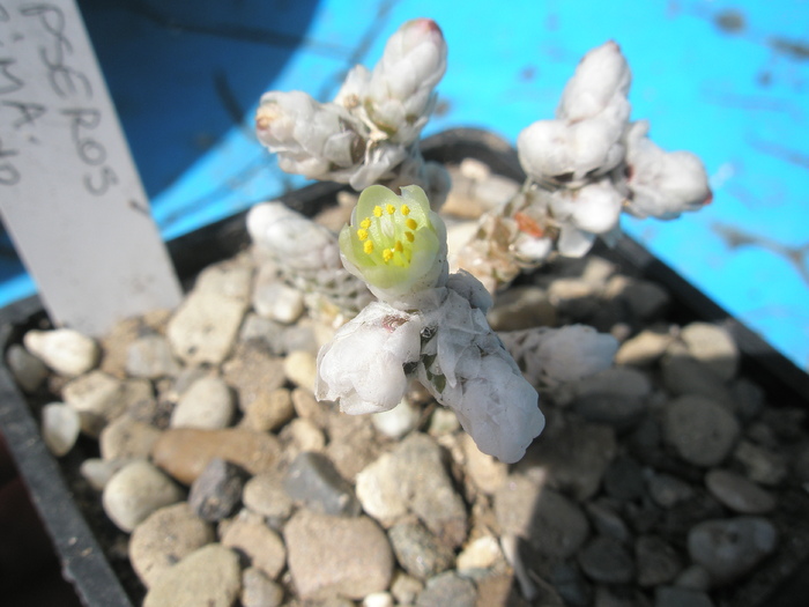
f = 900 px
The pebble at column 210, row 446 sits 9 centimeters from the camera.
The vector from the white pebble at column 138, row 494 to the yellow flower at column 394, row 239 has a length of 4 centimeters.
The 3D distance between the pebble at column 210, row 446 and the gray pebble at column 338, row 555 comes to 2 centimeters.
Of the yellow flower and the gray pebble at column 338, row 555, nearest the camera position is the yellow flower.
